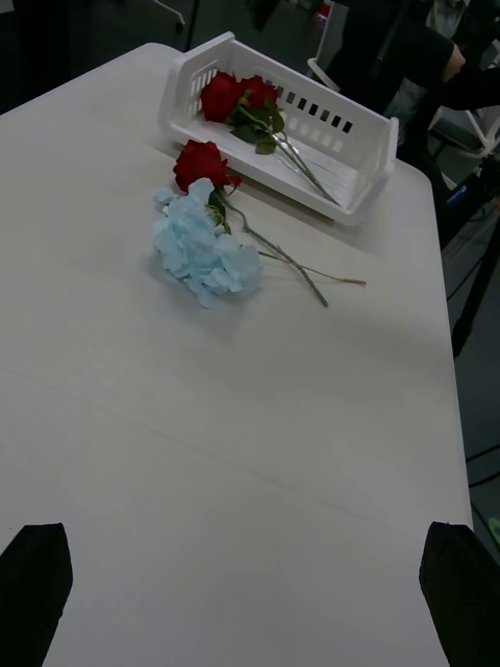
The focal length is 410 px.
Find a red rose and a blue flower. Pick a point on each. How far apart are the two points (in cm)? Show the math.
Red rose: at (221, 96), depth ≈ 70.5 cm
Blue flower: at (188, 242), depth ≈ 45.0 cm
Difference across the image ≈ 31.3 cm
Depth difference = 70.5 - 45.0 = 25.5 cm
Distance = √(difference across the image² + depth difference²) = √(31.3² + 25.5²) = 40.4 cm
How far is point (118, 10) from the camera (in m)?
2.917
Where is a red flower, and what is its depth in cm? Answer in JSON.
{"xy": [195, 161], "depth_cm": 56.2}
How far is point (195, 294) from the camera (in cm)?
48.0
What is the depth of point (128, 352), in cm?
40.4
